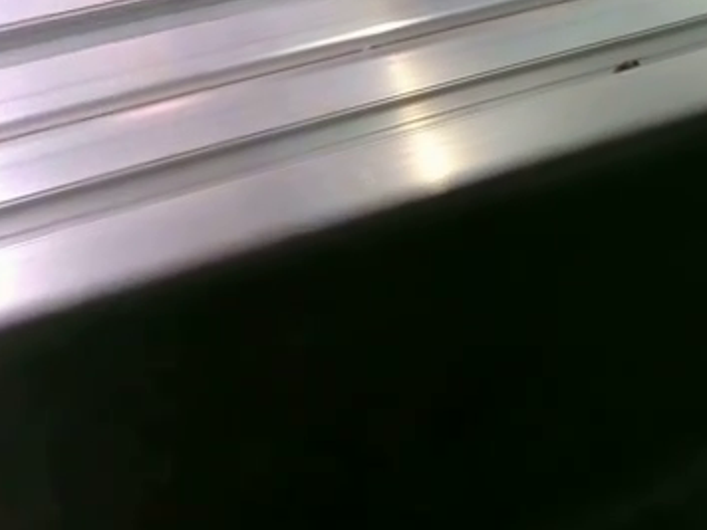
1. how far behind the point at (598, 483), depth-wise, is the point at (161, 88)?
approx. 4.9 centimetres
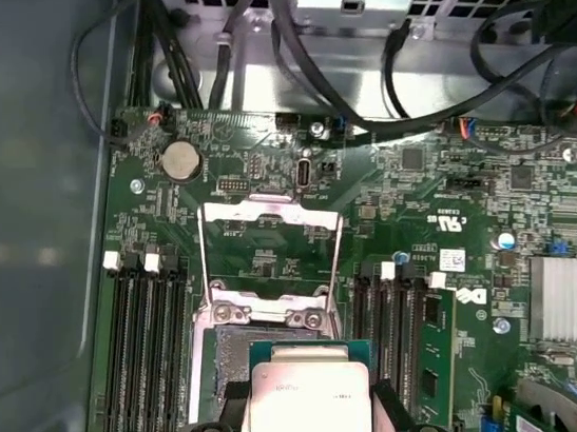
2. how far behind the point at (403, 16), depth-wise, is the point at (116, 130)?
approx. 7.1 centimetres
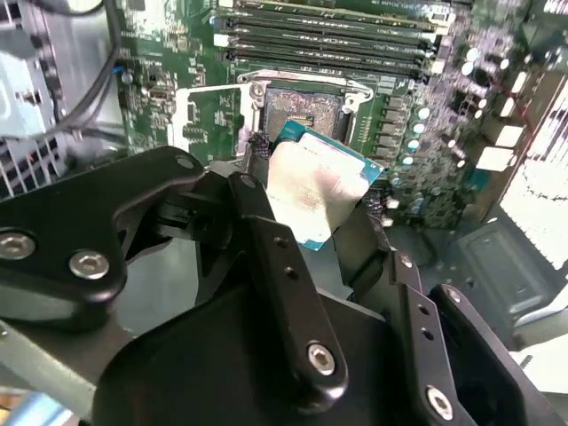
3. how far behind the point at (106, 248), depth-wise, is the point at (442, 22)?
approx. 17.1 centimetres
